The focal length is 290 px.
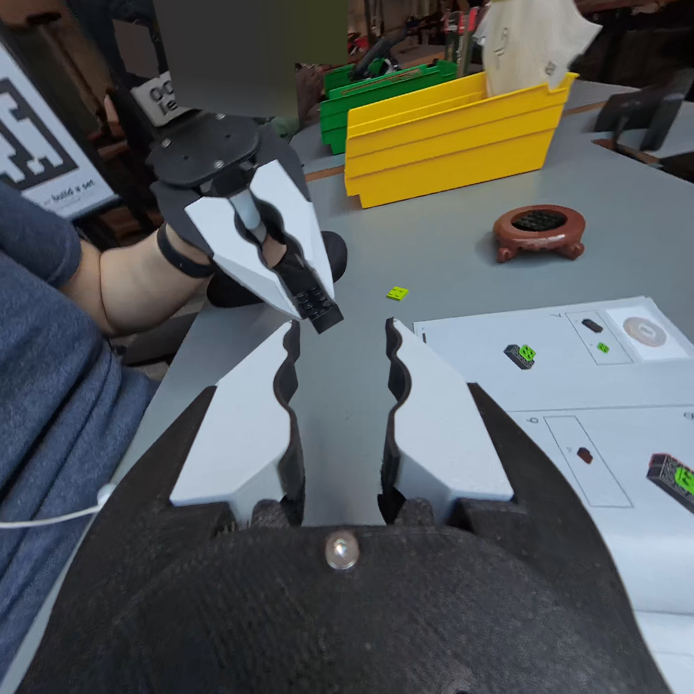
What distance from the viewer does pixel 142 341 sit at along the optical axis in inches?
19.59

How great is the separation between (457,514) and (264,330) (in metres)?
0.280

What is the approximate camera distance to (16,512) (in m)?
0.176

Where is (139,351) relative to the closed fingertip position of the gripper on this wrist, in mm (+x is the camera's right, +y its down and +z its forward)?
(-343, 21, 331)

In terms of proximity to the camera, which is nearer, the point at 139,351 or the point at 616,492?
the point at 616,492

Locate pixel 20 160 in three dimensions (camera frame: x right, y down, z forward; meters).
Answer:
(-0.654, -0.374, 0.583)

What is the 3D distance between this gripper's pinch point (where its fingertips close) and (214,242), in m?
0.094

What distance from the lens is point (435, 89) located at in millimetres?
506

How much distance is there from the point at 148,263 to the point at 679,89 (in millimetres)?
668

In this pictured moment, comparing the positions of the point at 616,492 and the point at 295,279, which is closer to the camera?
the point at 616,492

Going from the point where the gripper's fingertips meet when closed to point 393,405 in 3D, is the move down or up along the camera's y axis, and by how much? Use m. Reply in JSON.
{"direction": "down", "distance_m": 0.056}

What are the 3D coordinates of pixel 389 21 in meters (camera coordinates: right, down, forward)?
(0.690, -5.239, 4.692)

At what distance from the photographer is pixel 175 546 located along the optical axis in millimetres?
54

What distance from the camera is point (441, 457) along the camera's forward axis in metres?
0.070

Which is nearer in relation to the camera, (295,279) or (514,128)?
(295,279)

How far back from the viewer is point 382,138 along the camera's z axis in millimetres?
388

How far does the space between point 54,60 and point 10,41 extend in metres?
5.605

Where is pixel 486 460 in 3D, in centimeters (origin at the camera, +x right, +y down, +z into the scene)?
(3.3, 2.7, 6.9)

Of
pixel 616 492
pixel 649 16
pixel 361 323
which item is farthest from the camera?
pixel 649 16

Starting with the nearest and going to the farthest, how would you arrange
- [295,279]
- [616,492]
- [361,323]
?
1. [616,492]
2. [361,323]
3. [295,279]

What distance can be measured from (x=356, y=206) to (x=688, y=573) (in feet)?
1.655

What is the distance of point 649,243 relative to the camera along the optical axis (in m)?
0.268

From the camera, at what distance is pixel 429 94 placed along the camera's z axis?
51.0 centimetres

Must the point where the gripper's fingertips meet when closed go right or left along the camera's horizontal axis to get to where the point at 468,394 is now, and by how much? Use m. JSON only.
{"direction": "right", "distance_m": 0.039}

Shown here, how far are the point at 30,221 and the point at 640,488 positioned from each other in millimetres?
493

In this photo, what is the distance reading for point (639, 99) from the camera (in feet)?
1.467

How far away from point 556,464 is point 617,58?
344.2cm
